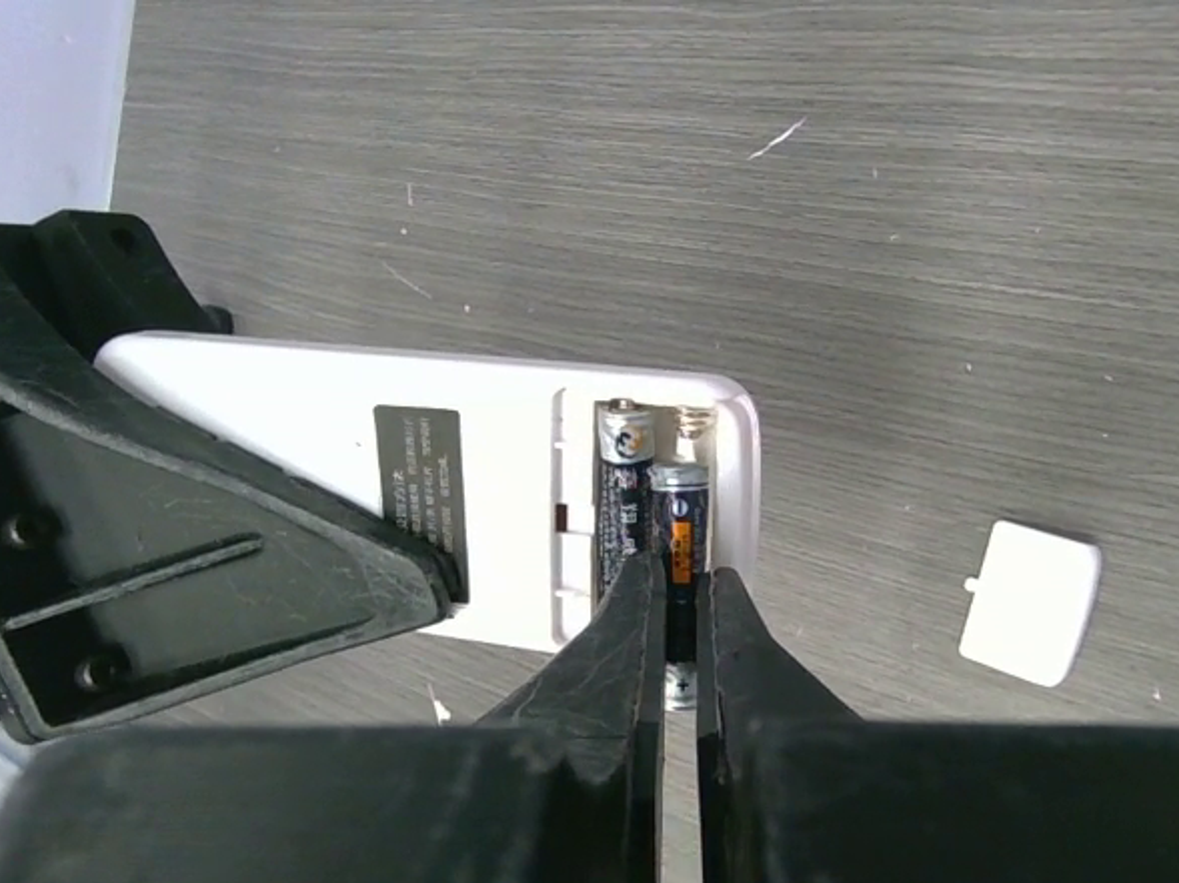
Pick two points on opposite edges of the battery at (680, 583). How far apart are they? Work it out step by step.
Physical span ≈ 3.9 cm
Endpoints: (680, 465), (680, 709)
Span in the image = 709 - 465 = 244 px
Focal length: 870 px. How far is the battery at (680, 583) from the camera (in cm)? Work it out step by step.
Depth = focal length · physical span / span in the image = 870 · 3.9 / 244 = 13.9 cm
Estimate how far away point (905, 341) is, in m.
0.308
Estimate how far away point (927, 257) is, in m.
0.304
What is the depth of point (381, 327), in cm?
42.2
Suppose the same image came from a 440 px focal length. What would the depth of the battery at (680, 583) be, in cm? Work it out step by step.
Depth = focal length · physical span / span in the image = 440 · 3.9 / 244 = 7.0 cm
